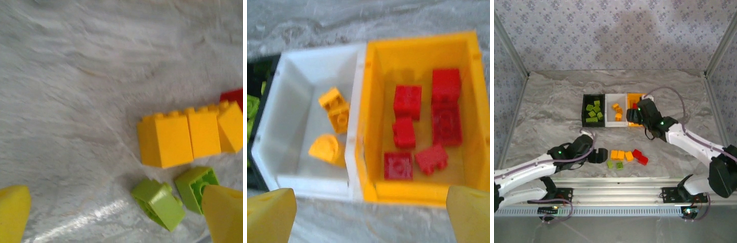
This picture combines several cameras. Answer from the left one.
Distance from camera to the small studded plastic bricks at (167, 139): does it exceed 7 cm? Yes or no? Yes.
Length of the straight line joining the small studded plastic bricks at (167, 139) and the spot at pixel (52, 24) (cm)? 13.4
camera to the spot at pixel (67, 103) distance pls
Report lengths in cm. 16.1
